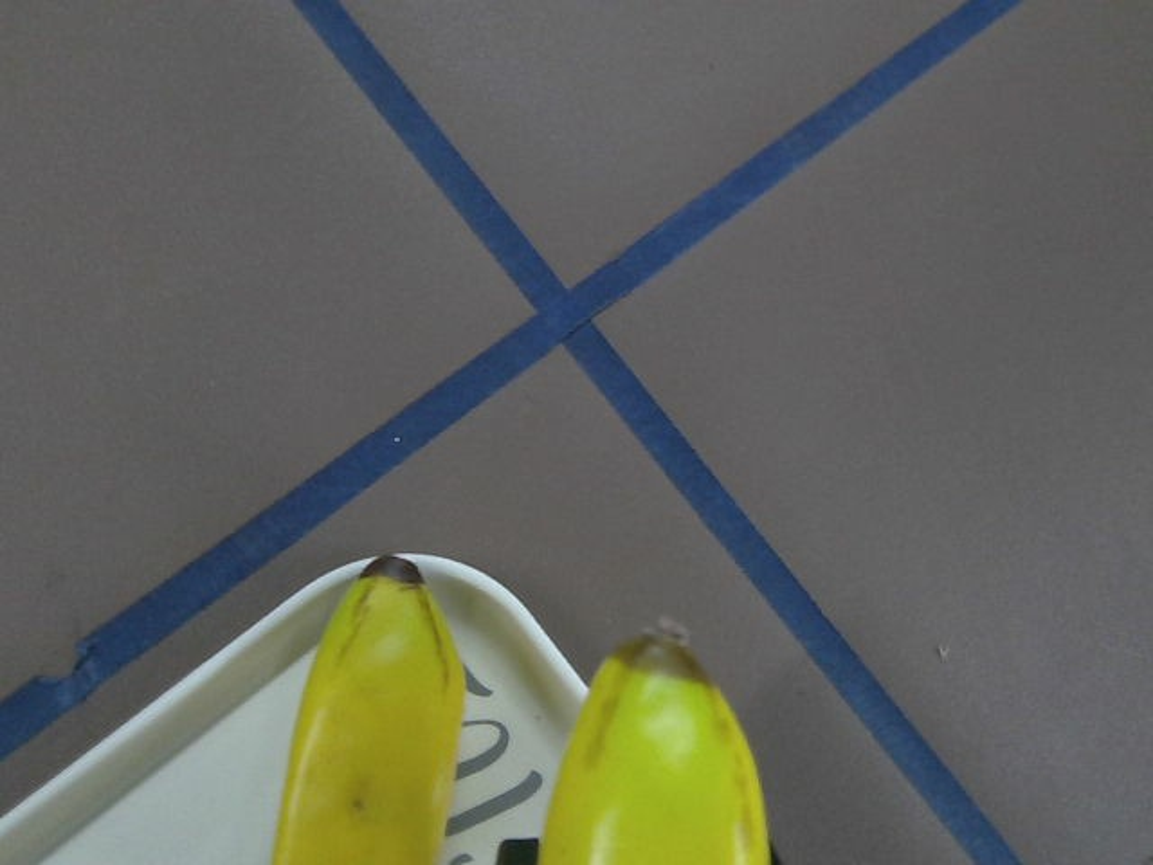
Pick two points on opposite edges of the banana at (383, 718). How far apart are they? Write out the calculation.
Real size ~ 2.9 cm
Endpoints: (299, 704), (457, 731)
Size in the image = sqrt((457 - 299)**2 + (731 - 704)**2) = 160 px
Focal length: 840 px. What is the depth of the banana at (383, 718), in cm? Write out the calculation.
Depth = focal length * real size / size in the image = 840 * 2.9 / 160 = 15.2 cm
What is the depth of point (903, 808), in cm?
20.5
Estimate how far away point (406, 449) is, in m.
0.198
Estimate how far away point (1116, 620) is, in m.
0.224
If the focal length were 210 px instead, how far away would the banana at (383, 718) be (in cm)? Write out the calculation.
Depth = focal length * real size / size in the image = 210 * 2.9 / 160 = 3.8 cm
